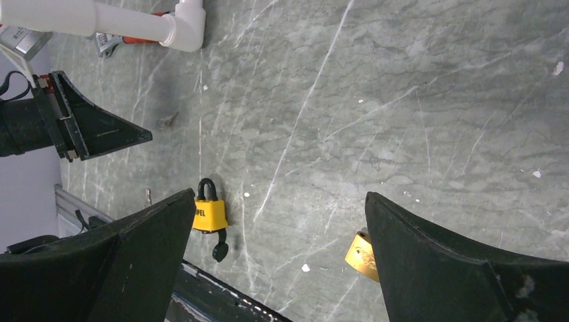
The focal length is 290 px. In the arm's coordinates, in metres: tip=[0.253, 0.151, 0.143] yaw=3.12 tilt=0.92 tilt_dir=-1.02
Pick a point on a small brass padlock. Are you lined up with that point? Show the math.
Small brass padlock: pixel (360, 258)
Going straight down, the gripper lands at: (372, 164)
Offset right in the picture ~ -0.002 m
Offset up in the picture ~ -0.084 m
Picture right, in the arm's axes = (cos(yaw), sin(yaw)) = (cos(3.12), sin(3.12)) = (-1.000, 0.022)
Picture up, in the arm's axes = (-sin(yaw), cos(yaw)) = (-0.022, -1.000)
Move = offset right * picture right + offset up * picture up = -0.002 * (-1.000, 0.022) + (-0.084) * (-0.022, -1.000) = (0.004, 0.084) m
Target = tip + move = (0.253, 0.151) + (0.004, 0.084) = (0.257, 0.235) m
Distance to move = sqrt(0.004**2 + 0.084**2) = 0.084 m
Lined up (within 0.02 m)? 0.084 >= 0.02, so no
